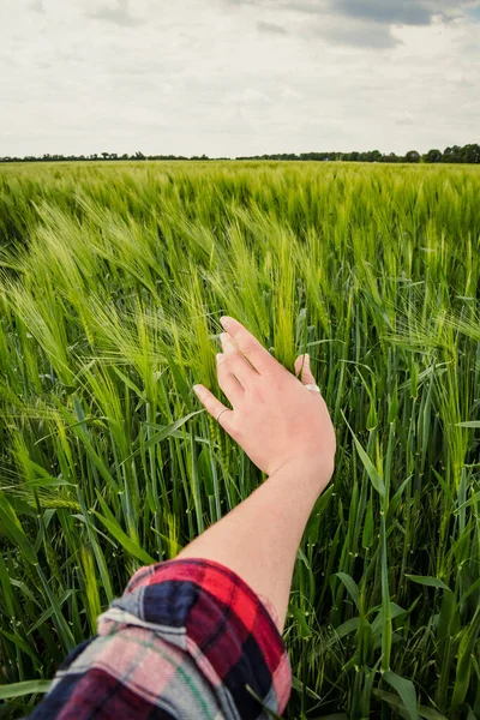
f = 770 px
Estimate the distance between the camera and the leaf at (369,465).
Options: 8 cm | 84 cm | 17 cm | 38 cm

84 cm

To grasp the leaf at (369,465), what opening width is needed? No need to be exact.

1 cm

